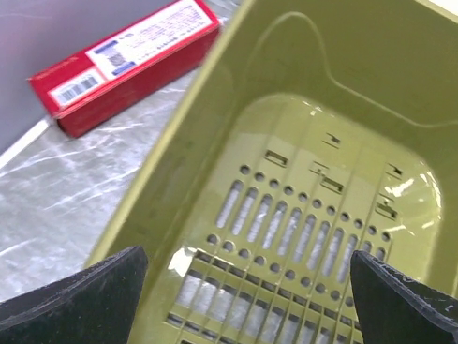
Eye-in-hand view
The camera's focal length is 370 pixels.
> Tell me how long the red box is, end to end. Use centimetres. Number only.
18.4
